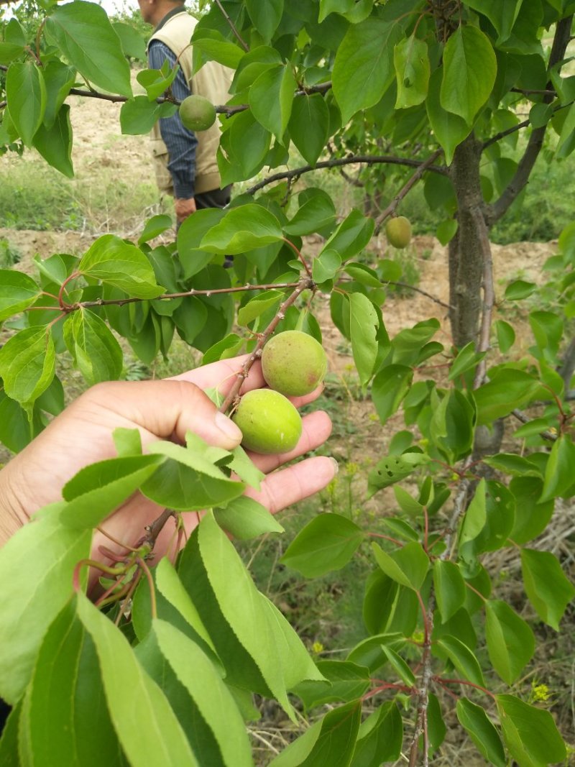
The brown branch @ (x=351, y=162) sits 4.7 ft from the camera.
